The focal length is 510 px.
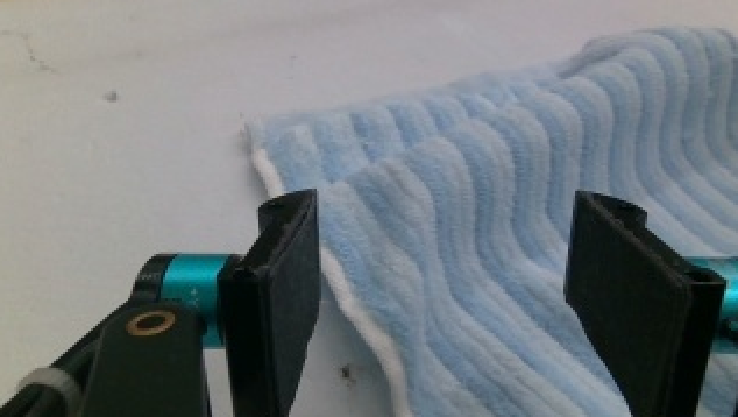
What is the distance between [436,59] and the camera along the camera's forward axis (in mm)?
272

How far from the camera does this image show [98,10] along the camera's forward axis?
261 mm

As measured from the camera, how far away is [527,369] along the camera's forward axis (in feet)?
0.52

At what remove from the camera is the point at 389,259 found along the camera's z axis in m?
0.16

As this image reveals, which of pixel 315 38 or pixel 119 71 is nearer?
pixel 119 71

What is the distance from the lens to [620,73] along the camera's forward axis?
20.7 cm

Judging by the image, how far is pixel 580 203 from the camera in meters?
0.10

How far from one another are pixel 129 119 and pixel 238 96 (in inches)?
1.80

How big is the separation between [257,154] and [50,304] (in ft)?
0.28

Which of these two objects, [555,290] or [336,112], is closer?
[555,290]

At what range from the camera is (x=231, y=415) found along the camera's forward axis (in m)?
0.14

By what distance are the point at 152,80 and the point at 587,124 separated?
0.19 meters

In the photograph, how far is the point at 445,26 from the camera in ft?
0.97

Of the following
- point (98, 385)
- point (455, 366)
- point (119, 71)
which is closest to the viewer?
point (98, 385)

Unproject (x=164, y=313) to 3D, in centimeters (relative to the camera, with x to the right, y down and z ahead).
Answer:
(-2.7, 1.4, 6.9)

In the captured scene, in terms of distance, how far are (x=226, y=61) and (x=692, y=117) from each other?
0.22m

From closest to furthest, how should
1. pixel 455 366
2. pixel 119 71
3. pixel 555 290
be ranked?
pixel 455 366, pixel 555 290, pixel 119 71

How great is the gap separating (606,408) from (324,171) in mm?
126

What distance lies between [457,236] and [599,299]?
3.35 inches

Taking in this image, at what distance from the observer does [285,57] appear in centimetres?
25.5

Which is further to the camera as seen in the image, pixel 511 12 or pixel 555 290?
pixel 511 12

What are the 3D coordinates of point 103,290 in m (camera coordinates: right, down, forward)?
(-0.081, 0.025, 0.159)

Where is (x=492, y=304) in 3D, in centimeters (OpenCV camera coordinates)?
(4.3, 3.3, 17.2)
